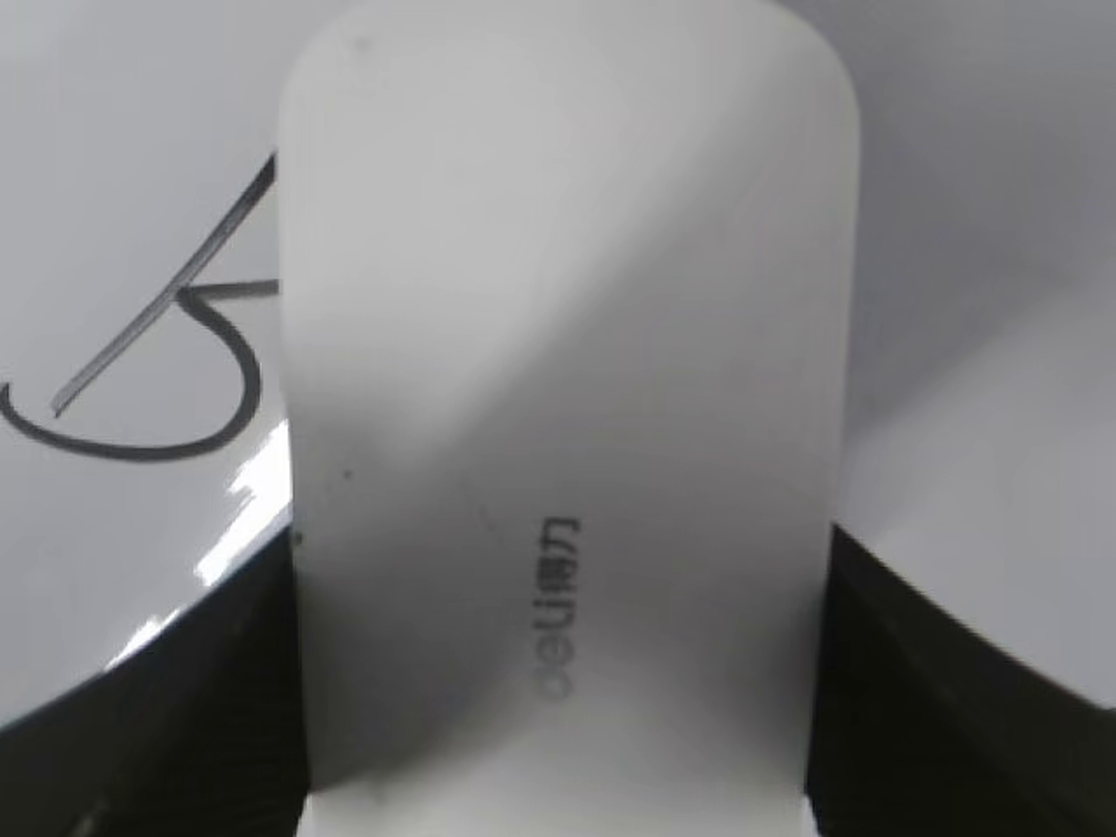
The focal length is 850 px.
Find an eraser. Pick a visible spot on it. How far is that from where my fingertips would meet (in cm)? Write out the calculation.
Where the fingertips would meet: pixel (553, 565), depth ≈ 12.1 cm
Eraser: pixel (569, 401), depth ≈ 9.3 cm
Forward = object depth - fingertip depth = 9.3 - 12.1 = -2.8 cm
Right of the fingertips ≈ 0.2 cm
Down from the fingertips ≈ -2.4 cm
Distance = √(forward² + right² + down²) = √((-2.8)² + 0.2² + (-2.4)²) = 3.7 cm
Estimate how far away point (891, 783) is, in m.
0.081
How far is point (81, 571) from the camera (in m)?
0.182
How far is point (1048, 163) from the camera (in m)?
0.152
